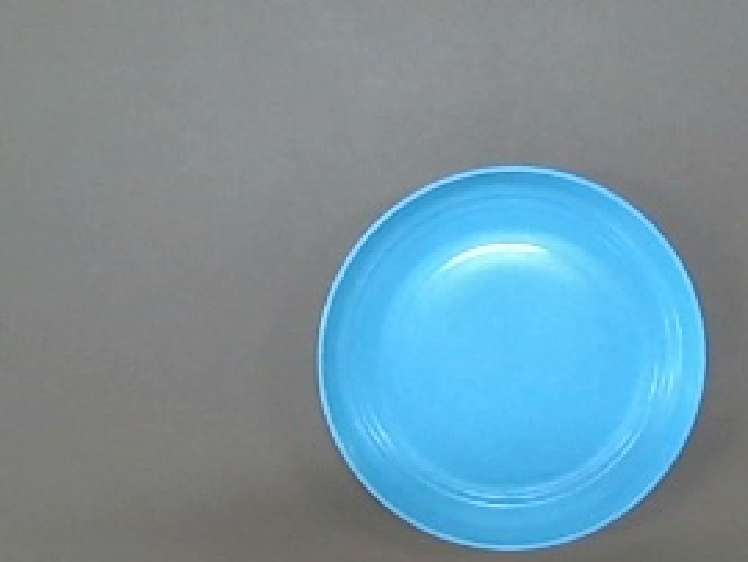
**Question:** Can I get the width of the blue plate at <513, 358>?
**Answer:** 20.0 centimeters

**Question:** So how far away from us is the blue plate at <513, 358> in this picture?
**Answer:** 56.6 centimeters

